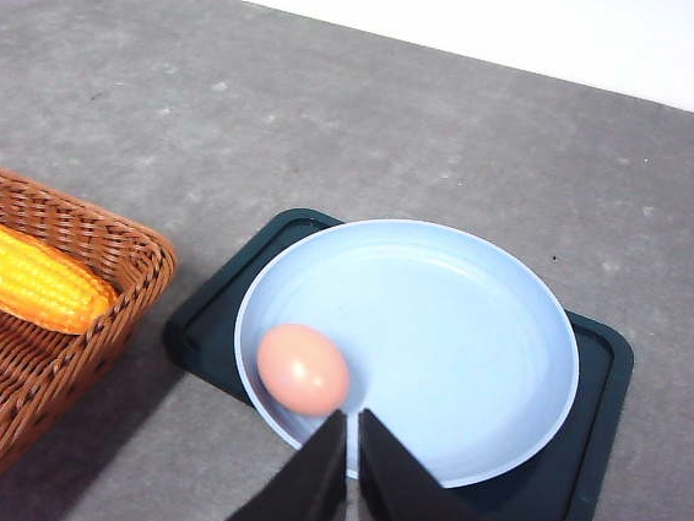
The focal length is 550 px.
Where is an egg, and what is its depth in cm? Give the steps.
Pixel: (303, 368)
Opposite edges: (259, 348), (348, 392)
Apparent span = √((348 − 259)² + (392 − 348)²) = 99 px
Actual span ≈ 5.4 cm
Depth = focal length × actual span / apparent span = 550 × 5.4 / 99 = 30.0 cm
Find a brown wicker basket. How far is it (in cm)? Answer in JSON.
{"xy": [16, 374], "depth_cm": 32.6}
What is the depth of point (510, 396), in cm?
32.2
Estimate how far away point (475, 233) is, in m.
0.43
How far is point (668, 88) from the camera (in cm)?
57.3
